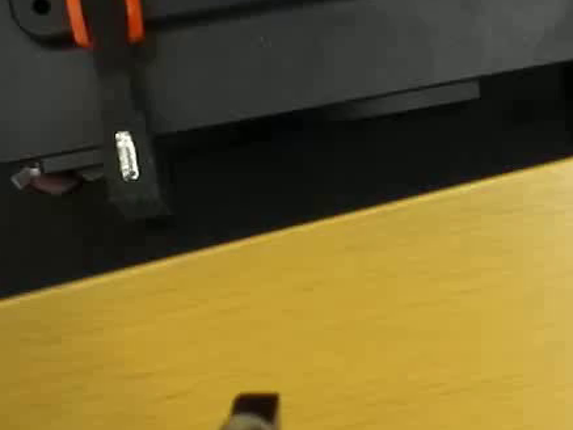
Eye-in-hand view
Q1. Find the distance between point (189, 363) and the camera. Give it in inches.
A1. I'd estimate 14.9 in.

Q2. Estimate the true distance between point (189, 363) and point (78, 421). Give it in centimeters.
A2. They're about 4.8 cm apart.

